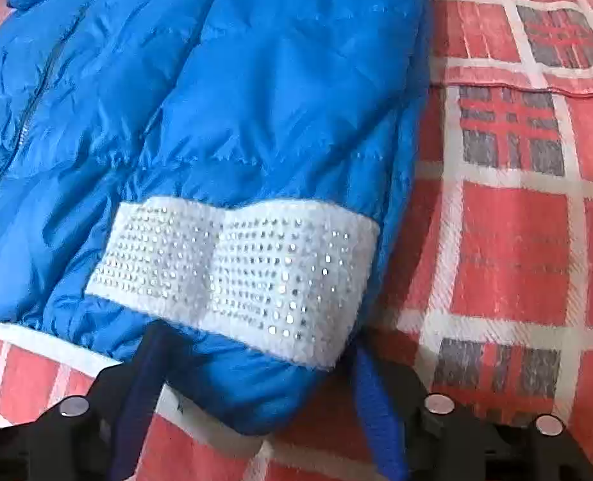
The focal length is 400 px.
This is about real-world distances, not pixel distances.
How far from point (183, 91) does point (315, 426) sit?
130 mm

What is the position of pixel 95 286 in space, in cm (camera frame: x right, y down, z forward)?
(-7.3, 1.7, 12.9)

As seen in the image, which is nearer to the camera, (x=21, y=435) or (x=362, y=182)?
(x=21, y=435)

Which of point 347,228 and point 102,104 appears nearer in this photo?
point 347,228

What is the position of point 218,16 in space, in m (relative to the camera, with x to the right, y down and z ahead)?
(-0.033, -0.101, 0.155)

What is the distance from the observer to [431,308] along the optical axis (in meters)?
0.11

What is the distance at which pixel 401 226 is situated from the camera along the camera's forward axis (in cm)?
12.5

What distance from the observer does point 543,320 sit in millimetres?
101

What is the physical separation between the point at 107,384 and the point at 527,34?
8.04 inches

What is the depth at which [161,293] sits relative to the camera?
0.12 metres

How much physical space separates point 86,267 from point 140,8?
14.9cm

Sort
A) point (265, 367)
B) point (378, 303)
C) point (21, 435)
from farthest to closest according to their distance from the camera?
point (378, 303), point (265, 367), point (21, 435)

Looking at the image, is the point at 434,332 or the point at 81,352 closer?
the point at 434,332

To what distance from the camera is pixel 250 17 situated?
5.89 inches

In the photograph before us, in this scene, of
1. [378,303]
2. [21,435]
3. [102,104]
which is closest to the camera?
[21,435]

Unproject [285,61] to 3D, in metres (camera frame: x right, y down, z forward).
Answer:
(-0.003, -0.063, 0.130)

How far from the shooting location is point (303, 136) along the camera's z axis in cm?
11.5

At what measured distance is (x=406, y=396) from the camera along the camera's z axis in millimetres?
83

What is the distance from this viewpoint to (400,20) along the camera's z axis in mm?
125

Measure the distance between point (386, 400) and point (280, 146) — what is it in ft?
0.26

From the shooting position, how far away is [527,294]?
10.6 centimetres

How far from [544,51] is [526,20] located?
0.076ft

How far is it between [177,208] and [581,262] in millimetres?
135
